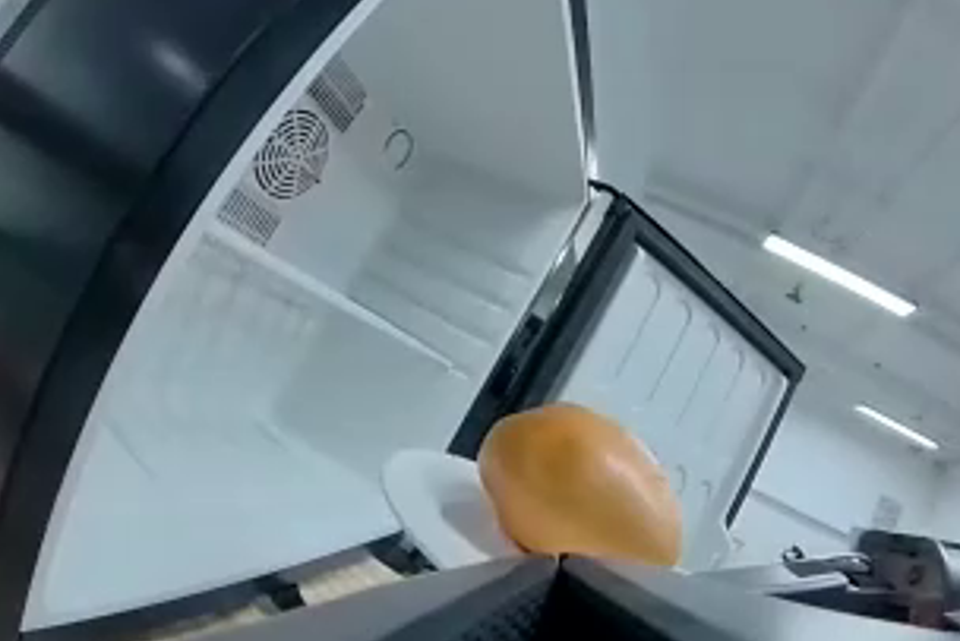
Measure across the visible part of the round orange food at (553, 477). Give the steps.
Physical size ≈ 8.5 cm
Edges: (480, 470), (671, 490)
Size in pixels = √((671 - 480)² + (490 - 470)²) = 192 px
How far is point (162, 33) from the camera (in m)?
0.140
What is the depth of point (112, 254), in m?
0.116
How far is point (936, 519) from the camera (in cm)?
531.4
